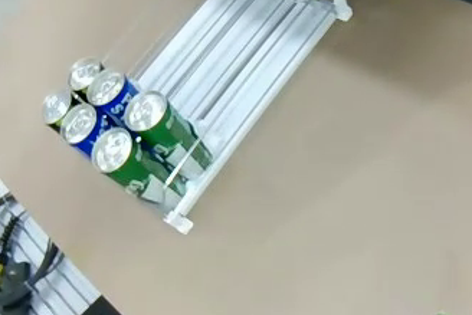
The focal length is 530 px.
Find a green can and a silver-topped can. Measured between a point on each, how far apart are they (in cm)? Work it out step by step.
Green can: pixel (118, 154), depth ≈ 53.6 cm
Silver-topped can: pixel (84, 124), depth ≈ 56.8 cm
Difference in the image plane ≈ 6.5 cm
Depth difference = 56.8 - 53.6 = 3.2 cm
Distance = sqrt(difference in the image plane^2 + depth difference^2) = sqrt(6.5^2 + 3.2^2) = 7.2 cm
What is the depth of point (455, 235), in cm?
54.7
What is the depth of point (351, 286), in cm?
55.5
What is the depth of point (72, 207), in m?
0.704
